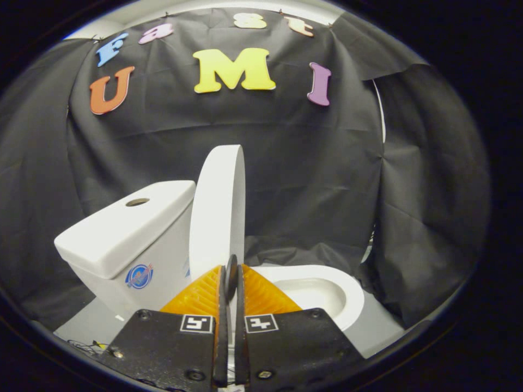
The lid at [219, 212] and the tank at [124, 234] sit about 0.135 m from each other.
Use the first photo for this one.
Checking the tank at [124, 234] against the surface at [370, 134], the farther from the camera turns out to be the surface at [370, 134].
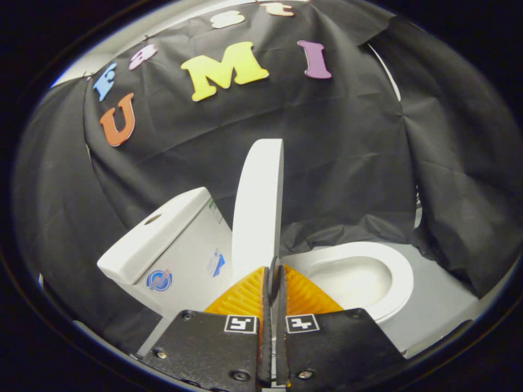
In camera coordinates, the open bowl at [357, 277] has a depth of 0.422 m.
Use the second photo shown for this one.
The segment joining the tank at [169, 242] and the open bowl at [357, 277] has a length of 0.519 m.
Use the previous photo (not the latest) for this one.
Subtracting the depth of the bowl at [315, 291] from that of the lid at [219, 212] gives -0.329 m.
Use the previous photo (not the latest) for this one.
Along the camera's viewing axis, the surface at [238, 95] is 0.739 m out.
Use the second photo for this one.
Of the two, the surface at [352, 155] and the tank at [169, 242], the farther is the surface at [352, 155].
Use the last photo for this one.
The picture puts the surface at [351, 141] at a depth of 0.846 m.
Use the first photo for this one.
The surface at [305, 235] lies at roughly 1.157 m from the camera.
